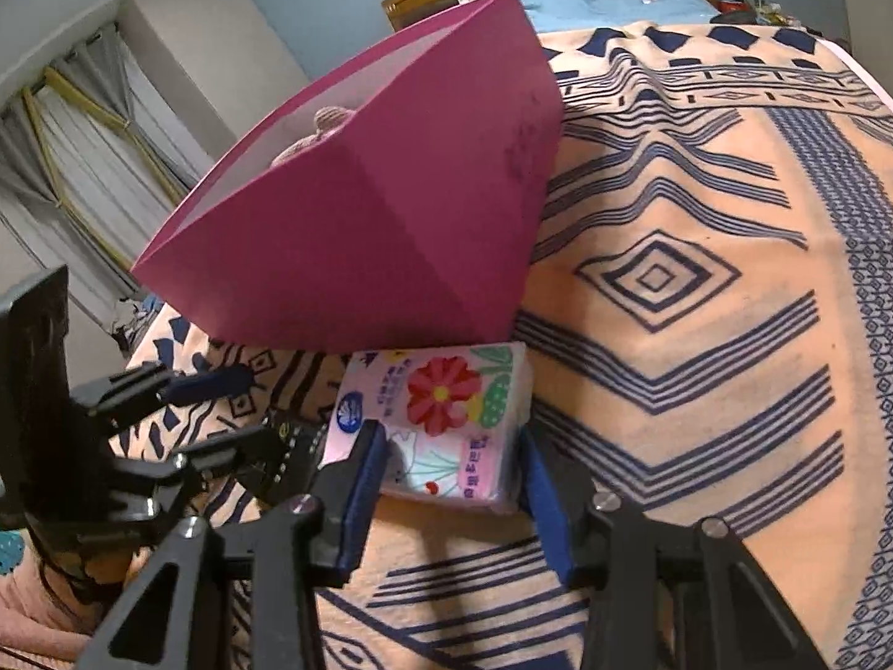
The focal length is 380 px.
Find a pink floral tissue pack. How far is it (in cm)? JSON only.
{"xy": [453, 409], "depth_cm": 11.7}
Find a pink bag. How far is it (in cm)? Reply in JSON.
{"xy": [394, 233], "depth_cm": 9.9}
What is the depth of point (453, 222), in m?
0.116
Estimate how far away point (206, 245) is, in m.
0.138
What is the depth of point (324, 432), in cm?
14.9
